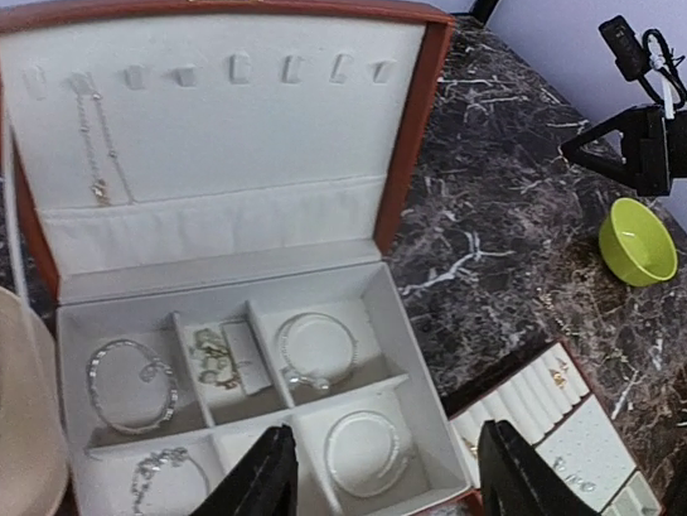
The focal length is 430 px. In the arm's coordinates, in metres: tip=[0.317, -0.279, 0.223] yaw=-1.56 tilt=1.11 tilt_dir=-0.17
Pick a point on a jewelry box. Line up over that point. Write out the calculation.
Jewelry box: pixel (208, 144)
Where the gripper would land: (287, 478)
Error right in the image ≈ -0.073 m
Error up in the image ≈ 0.147 m
Image right, in the arm's axes = (cos(yaw), sin(yaw)) = (cos(-1.56), sin(-1.56)) = (0.011, -1.000)
Image up, in the arm's axes = (-sin(yaw), cos(yaw)) = (1.000, 0.011)
Move = error right · image right + error up · image up = -0.073 · (0.011, -1.000) + 0.147 · (1.000, 0.011) = (0.146, 0.075) m
New position = tip + move = (0.317, -0.279) + (0.146, 0.075) = (0.463, -0.204) m
Distance to move = √(0.146² + 0.075²) = 0.164 m
Lined up to begin with (within 0.02 m)? 0.164 ≥ 0.02, so no
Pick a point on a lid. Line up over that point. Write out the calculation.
Lid: pixel (231, 130)
Where the gripper would land: (287, 478)
Error right in the image ≈ -0.063 m
Error up in the image ≈ 0.154 m
Image right, in the arm's axes = (cos(yaw), sin(yaw)) = (cos(-1.56), sin(-1.56)) = (0.011, -1.000)
Image up, in the arm's axes = (-sin(yaw), cos(yaw)) = (1.000, 0.011)
Move = error right · image right + error up · image up = -0.063 · (0.011, -1.000) + 0.154 · (1.000, 0.011) = (0.153, 0.065) m
New position = tip + move = (0.317, -0.279) + (0.153, 0.065) = (0.470, -0.214) m
Distance to move = √(0.153² + 0.065²) = 0.166 m
Lined up to begin with (within 0.02 m)? 0.166 ≥ 0.02, so no
